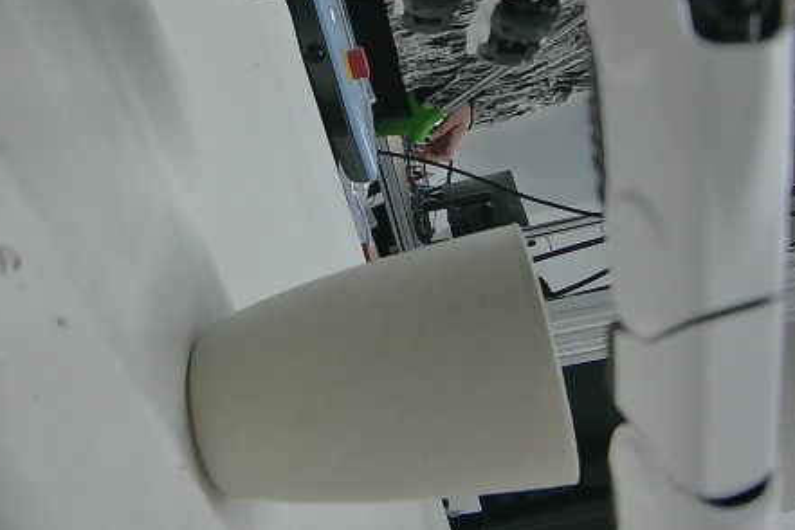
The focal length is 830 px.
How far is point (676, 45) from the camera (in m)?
0.080
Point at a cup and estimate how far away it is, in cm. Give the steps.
Position in the image: (383, 370)
Endpoints: (346, 272), (398, 500)
Span in the image = √((398 − 346)² + (500 − 272)²) = 234 px
True span ≈ 6.5 cm
Depth = focal length × true span / span in the image = 830 × 6.5 / 234 = 23.1 cm
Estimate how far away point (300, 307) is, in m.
0.244
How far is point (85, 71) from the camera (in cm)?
22.6
